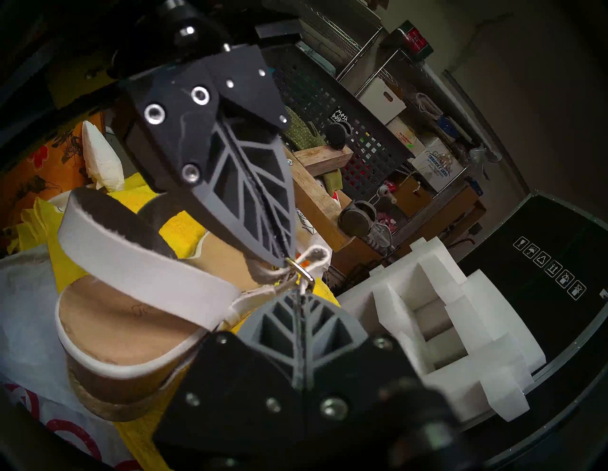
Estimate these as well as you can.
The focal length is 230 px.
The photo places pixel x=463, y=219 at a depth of 260.3 centimetres.
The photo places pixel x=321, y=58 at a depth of 173.8 centimetres.
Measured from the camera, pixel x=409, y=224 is 240.7 centimetres away.
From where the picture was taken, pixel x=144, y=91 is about 5.9 centimetres away.
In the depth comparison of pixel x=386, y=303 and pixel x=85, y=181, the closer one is pixel x=85, y=181.
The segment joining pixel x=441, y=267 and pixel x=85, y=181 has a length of 111.5 centimetres.
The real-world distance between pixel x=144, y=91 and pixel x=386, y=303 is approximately 111.3 centimetres.
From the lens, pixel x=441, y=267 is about 91.7 centimetres away.
